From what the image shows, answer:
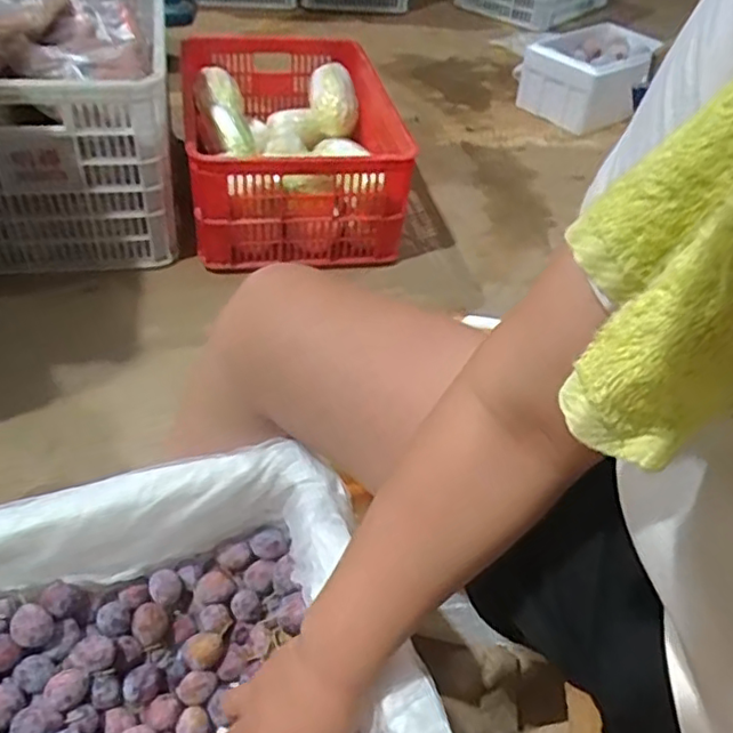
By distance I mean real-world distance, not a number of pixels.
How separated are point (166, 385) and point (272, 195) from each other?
0.385 metres

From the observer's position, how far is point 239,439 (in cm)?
60.8

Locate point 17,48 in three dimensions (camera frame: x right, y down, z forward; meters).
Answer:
(-0.536, -0.488, 1.060)

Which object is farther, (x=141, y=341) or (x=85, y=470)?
(x=141, y=341)

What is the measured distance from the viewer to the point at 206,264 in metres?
1.303

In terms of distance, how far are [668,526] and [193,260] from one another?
1179 millimetres

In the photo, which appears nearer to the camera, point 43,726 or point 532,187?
point 43,726

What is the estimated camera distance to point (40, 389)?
1.113 m

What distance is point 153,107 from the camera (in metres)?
1.065

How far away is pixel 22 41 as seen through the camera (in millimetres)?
1041

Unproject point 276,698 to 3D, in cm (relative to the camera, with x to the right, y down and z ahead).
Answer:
(-6.1, 22.4, 46.6)

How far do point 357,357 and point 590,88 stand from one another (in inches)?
66.74

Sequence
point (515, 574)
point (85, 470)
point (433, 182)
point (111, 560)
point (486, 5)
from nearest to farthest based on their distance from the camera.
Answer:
point (515, 574) < point (111, 560) < point (85, 470) < point (433, 182) < point (486, 5)

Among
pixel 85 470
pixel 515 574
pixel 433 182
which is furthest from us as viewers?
pixel 433 182

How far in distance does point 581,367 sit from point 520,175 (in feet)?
5.142

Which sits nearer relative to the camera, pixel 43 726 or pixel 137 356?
pixel 43 726

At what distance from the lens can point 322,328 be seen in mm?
507

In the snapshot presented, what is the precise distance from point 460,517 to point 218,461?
274 millimetres

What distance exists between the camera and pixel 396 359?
50.3 cm

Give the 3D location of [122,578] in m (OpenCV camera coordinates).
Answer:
(-0.211, 0.184, 0.598)

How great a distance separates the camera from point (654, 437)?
0.207m

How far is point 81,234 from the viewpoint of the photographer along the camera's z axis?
119.8 cm

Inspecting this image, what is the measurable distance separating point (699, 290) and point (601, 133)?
6.261ft
